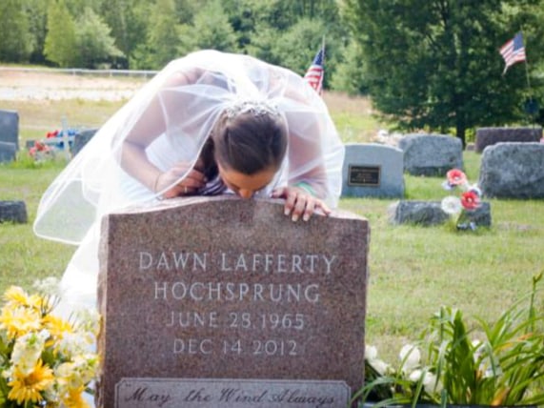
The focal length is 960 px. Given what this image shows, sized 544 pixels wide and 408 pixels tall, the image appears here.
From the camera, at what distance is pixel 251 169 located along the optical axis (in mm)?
3728

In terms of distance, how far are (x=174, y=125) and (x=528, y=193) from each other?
33.5 ft

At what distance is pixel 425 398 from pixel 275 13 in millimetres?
33932

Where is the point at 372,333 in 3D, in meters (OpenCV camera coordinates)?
(0.62, 0.80, 5.96)

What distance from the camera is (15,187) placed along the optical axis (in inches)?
534

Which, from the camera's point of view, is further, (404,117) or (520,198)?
(404,117)

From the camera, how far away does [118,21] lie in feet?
80.9

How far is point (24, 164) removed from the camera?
16.4 metres

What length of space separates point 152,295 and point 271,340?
50 centimetres

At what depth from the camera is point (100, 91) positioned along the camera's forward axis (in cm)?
2129

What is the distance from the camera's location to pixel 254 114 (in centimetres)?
382

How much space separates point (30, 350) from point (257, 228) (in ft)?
3.21

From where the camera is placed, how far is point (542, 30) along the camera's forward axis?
3170 cm

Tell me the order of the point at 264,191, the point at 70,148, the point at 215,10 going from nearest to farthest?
the point at 264,191 → the point at 70,148 → the point at 215,10

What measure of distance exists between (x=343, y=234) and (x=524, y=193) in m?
10.5

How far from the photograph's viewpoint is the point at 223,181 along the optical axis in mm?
4005

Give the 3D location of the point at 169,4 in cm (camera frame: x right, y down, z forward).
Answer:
(-315, -610, 2929)

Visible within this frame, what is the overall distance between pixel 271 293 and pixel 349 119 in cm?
3230

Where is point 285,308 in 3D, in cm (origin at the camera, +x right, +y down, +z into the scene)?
(5, 41, 379)

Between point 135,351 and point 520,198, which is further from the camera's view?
point 520,198

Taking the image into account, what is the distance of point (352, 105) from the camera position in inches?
1446

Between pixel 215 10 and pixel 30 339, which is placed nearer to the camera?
pixel 30 339

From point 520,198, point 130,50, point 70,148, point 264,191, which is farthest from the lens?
point 130,50
